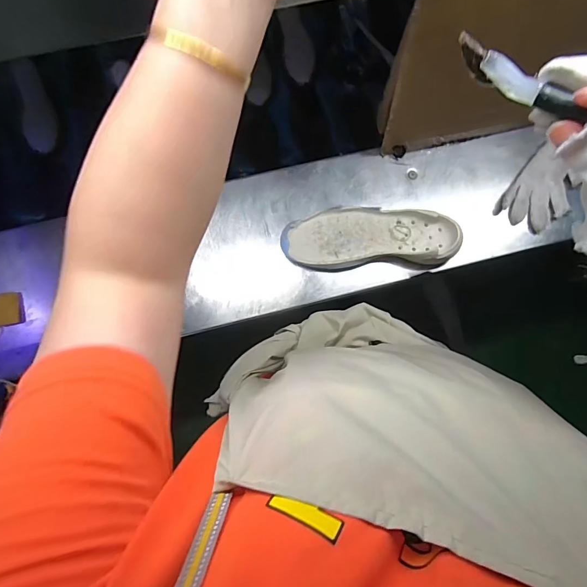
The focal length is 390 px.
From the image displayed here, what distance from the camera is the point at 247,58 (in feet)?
0.78

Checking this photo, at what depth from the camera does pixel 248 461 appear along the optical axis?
211mm

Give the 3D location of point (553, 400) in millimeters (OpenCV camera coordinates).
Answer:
(293, 119, 412)

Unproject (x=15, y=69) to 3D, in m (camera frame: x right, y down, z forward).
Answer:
(-0.478, -0.394, 0.725)

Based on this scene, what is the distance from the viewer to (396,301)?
56.7 cm

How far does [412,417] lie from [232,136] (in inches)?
8.30

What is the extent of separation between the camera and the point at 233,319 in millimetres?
647

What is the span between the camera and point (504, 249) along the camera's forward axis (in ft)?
2.13

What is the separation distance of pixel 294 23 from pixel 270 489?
77.1 centimetres

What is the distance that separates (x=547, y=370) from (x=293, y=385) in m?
0.33

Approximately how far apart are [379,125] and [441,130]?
105 mm

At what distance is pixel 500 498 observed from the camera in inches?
7.44

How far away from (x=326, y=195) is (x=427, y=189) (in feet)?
0.58

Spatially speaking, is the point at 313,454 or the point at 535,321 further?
the point at 535,321

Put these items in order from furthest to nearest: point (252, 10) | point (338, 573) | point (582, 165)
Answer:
point (252, 10)
point (582, 165)
point (338, 573)

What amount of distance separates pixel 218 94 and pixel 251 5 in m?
0.05

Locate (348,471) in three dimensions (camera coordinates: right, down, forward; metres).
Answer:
(0.029, 0.087, 0.195)

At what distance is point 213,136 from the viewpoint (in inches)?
9.45

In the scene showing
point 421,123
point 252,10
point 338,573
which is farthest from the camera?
point 421,123

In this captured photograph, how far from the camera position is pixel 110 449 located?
0.18 metres

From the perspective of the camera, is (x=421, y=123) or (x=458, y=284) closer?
(x=458, y=284)

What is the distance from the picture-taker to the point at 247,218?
0.67m

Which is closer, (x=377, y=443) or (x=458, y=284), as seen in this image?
(x=377, y=443)
